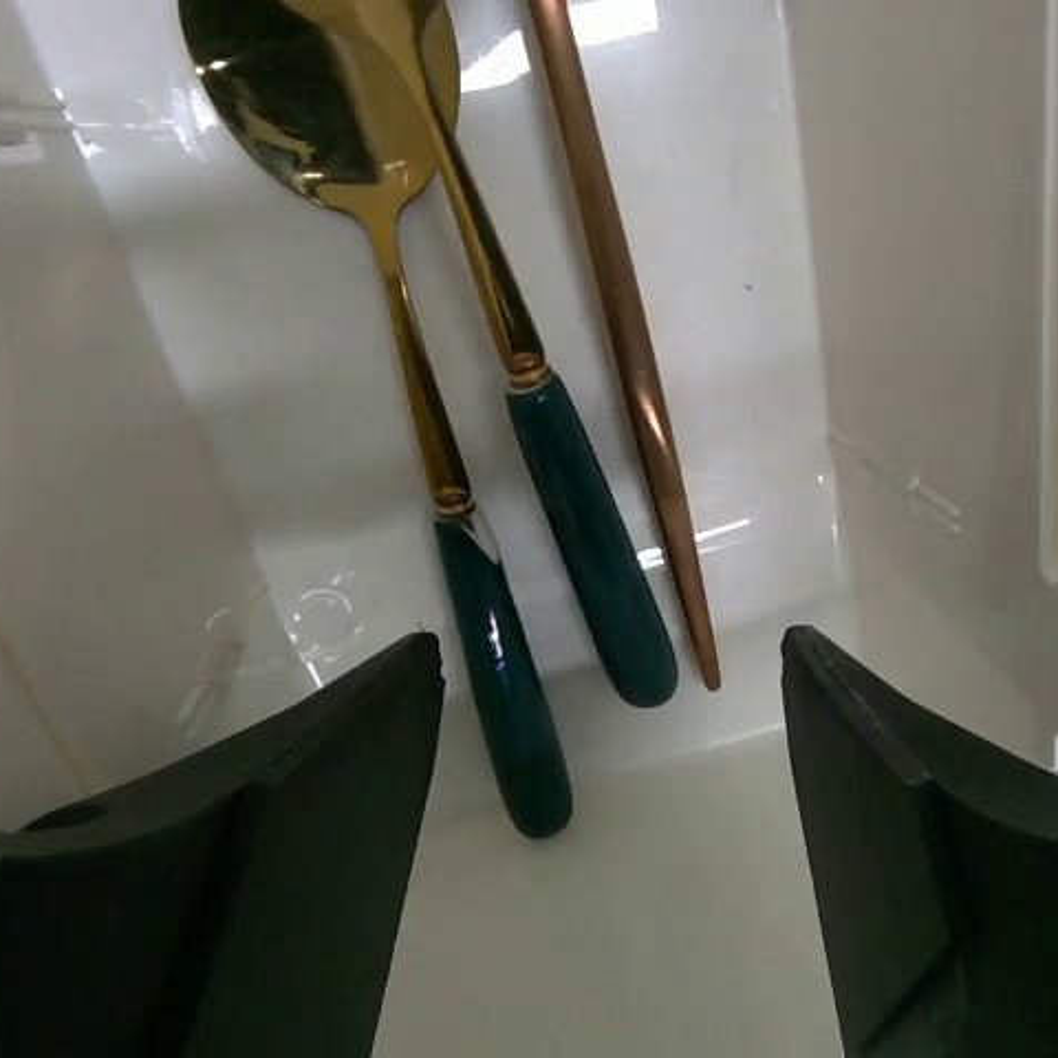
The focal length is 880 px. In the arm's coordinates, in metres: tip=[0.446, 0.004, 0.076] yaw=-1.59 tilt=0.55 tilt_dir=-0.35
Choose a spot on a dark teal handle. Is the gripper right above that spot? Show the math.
Dark teal handle: at (624, 622)
Spot straight below the gripper: (586, 581)
Gap right in the image ≈ 0.008 m
Gap up in the image ≈ -0.010 m
Image right, in the arm's axes = (cos(yaw), sin(yaw)) = (cos(-1.59), sin(-1.59)) = (-0.019, -1.000)
Image up, in the arm's axes = (-sin(yaw), cos(yaw)) = (1.000, -0.019)
Move = gap right · image right + gap up · image up = 0.008 · (-0.019, -1.000) + (-0.010) · (1.000, -0.019) = (-0.010, -0.008) m
New position = tip + move = (0.446, 0.004) + (-0.010, -0.008) = (0.436, -0.004) m
Distance to move = √((-0.010)² + (-0.008)²) = 0.013 m
Lined up (within 0.02 m)? 0.013 < 0.02, so yes
